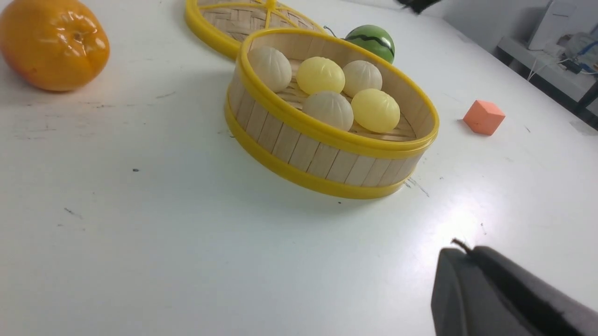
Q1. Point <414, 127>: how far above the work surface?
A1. 0.035 m

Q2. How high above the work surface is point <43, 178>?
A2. 0.000 m

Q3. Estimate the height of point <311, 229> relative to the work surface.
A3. 0.000 m

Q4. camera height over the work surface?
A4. 0.237 m

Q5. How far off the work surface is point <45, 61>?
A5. 0.039 m

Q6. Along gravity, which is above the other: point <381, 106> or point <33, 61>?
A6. point <381, 106>

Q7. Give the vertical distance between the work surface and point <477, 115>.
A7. 0.022 m

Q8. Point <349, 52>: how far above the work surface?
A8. 0.057 m

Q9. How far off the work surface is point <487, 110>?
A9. 0.036 m

